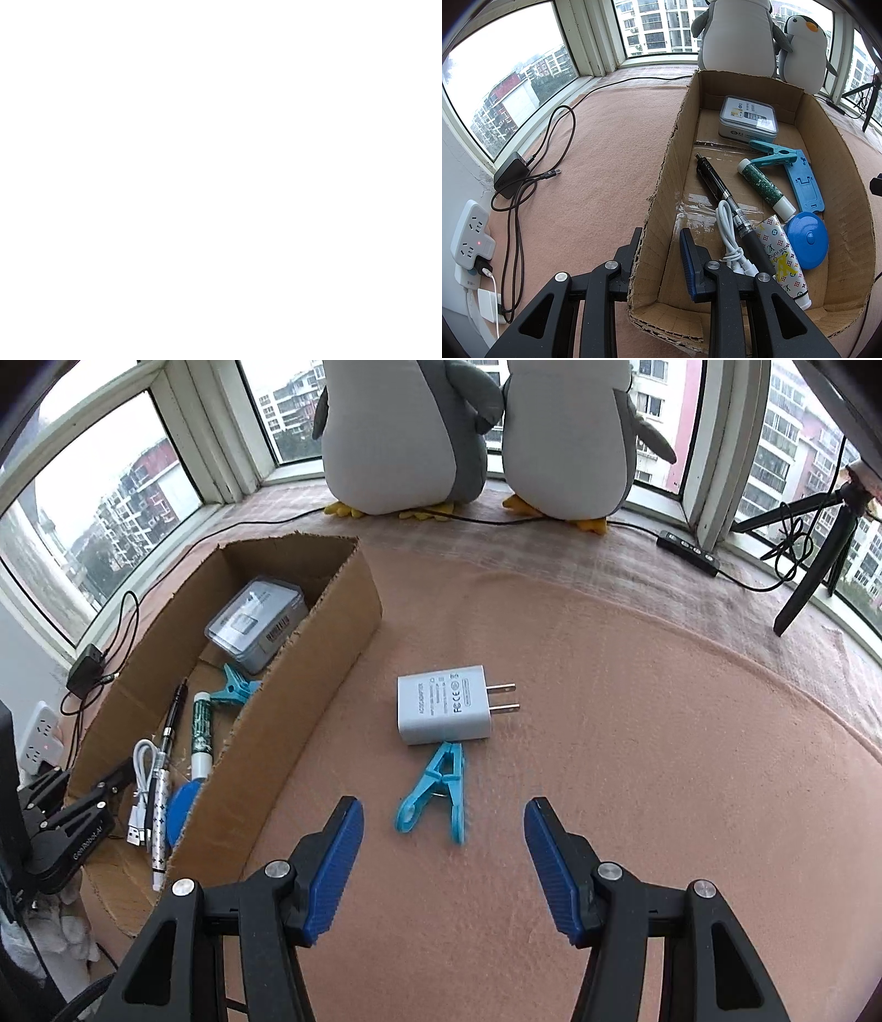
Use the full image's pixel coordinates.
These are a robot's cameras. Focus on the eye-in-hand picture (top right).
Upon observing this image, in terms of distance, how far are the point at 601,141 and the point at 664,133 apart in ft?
0.290

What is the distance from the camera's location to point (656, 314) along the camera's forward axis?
0.072 m

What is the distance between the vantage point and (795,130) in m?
0.181

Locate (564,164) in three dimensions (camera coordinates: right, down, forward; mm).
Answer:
(-139, -32, 209)

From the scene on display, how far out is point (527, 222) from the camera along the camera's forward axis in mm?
165

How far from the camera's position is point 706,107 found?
0.723ft

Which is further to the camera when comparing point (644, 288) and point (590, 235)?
point (590, 235)

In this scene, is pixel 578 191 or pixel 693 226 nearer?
pixel 693 226

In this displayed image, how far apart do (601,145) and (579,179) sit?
0.189 feet

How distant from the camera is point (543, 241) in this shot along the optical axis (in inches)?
5.88

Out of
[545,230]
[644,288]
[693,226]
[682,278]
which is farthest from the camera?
[545,230]

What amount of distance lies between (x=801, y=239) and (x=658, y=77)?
1.305 ft

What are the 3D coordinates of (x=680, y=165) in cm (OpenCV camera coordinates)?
(1.5, -1.8, 13.9)

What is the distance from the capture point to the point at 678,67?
0.369 meters

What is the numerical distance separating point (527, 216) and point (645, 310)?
20.2 centimetres

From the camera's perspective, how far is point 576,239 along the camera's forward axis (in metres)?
0.147

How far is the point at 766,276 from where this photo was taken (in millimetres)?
63
